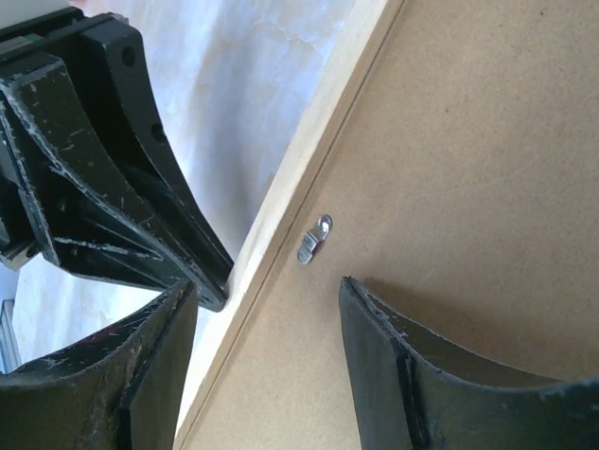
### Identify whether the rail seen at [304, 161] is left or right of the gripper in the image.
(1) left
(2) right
2

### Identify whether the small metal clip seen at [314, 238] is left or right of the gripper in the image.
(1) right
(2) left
1

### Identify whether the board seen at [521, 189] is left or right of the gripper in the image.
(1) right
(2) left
1

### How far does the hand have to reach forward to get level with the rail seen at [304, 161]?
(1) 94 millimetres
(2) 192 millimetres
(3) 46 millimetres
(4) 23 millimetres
3

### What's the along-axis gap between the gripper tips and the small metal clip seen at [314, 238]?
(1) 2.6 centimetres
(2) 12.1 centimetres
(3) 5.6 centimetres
1

